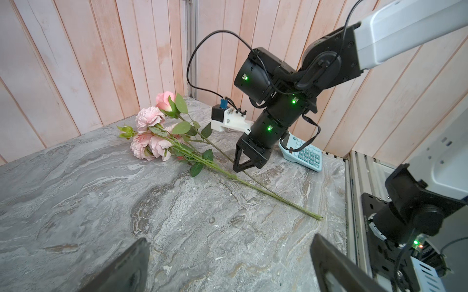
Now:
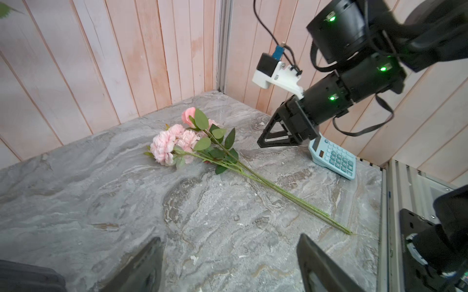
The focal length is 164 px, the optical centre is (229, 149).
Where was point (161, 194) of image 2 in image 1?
[129, 205]
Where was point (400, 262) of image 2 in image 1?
[364, 241]
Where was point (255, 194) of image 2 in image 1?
[230, 194]
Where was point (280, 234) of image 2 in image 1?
[256, 231]
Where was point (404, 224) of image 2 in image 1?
[366, 206]
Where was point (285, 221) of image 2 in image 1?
[260, 217]
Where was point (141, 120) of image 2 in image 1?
[105, 129]
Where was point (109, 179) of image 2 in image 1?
[67, 195]
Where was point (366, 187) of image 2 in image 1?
[332, 177]
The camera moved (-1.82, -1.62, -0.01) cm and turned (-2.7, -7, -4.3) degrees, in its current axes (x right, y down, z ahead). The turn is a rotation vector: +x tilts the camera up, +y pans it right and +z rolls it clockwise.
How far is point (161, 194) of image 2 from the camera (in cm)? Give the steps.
Same point in image 1: (129, 205)
Lens distortion: small
Corrected for the turn = (129, 205) rotated by (2.7, 7, 4.3) degrees = (153, 187)
Disparity in x = 153 - 161 = -8 px, too small to triangulate
Depth by eye ≈ 35.7 cm
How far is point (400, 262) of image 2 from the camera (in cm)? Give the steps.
Same point in image 1: (364, 241)
Lens distortion: small, but non-square pixels can throw off triangulation
Depth by eye ≈ 30.2 cm
